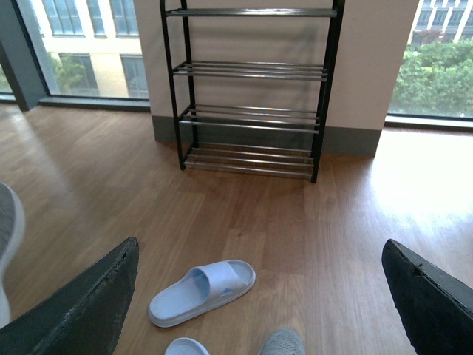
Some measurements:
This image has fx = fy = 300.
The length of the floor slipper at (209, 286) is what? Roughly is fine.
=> 25 centimetres, roughly.
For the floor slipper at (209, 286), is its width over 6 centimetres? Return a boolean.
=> True
